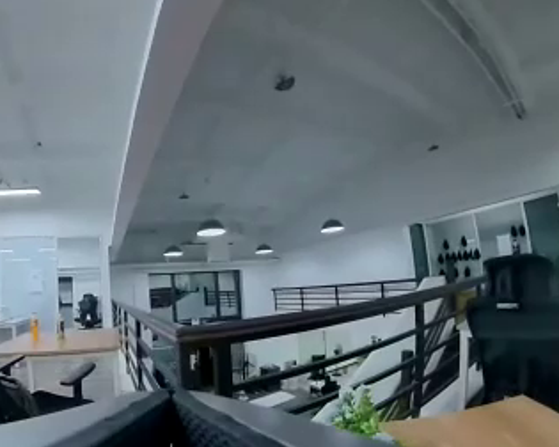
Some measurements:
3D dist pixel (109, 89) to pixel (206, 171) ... 236.6 cm
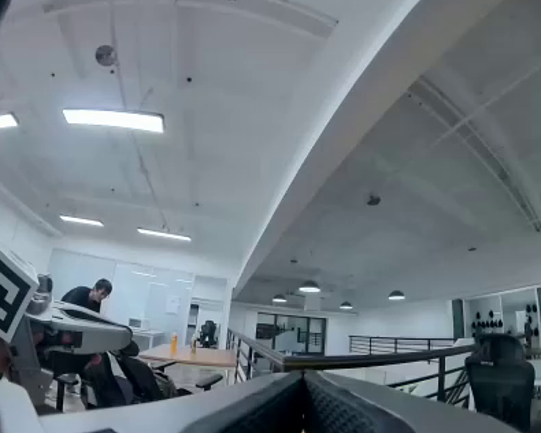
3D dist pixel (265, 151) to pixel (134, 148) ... 216.4 cm
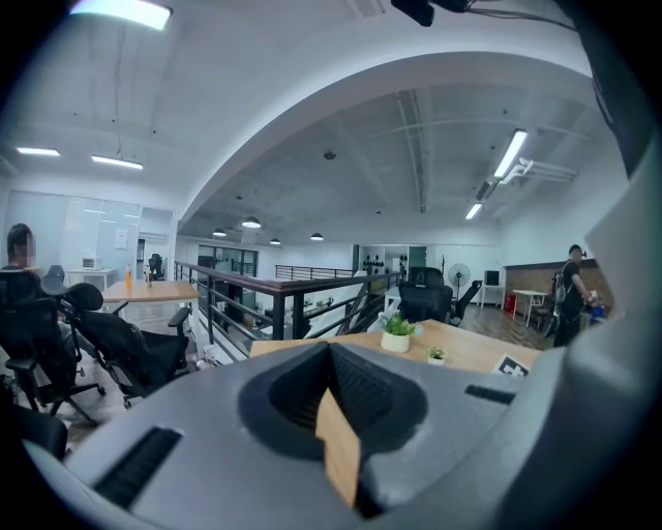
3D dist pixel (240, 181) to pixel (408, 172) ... 436.8 cm
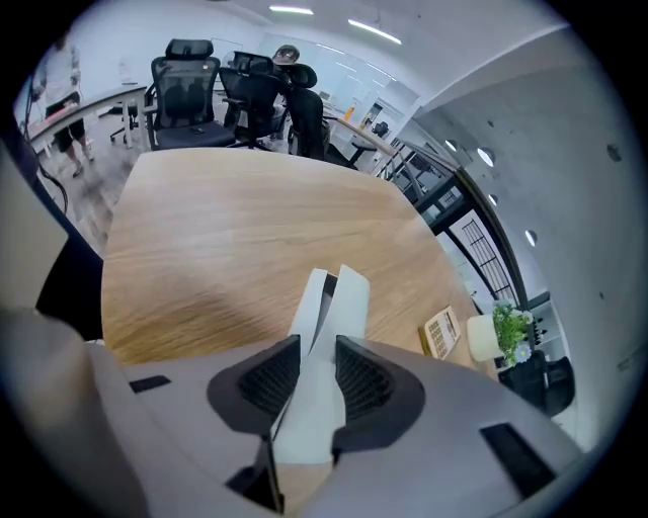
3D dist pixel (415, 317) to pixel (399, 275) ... 7.7 cm
